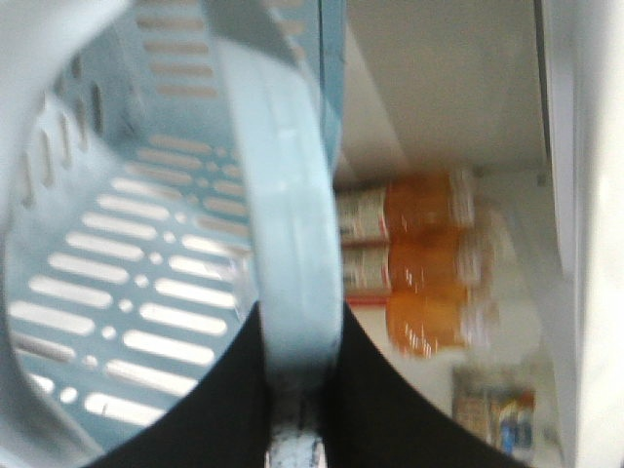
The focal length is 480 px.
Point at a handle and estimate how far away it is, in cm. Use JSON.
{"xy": [274, 116], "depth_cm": 8.2}
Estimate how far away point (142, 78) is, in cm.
35.0
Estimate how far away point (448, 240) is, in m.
0.559
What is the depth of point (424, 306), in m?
0.534
